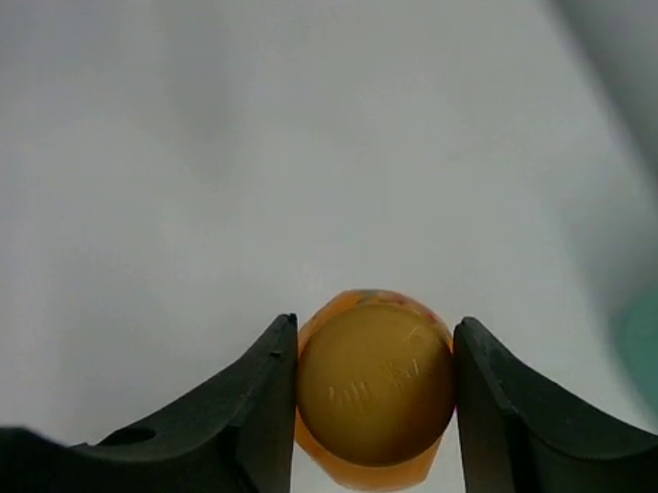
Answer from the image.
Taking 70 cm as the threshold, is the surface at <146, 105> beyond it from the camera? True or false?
False.
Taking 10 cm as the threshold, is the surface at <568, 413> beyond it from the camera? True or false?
False.
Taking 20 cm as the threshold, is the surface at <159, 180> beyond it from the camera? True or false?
True.
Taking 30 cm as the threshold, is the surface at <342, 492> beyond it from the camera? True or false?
True.
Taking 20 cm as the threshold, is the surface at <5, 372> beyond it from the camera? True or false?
True.
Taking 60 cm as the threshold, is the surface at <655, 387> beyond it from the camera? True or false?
False.
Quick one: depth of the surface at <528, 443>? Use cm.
7.3 cm.
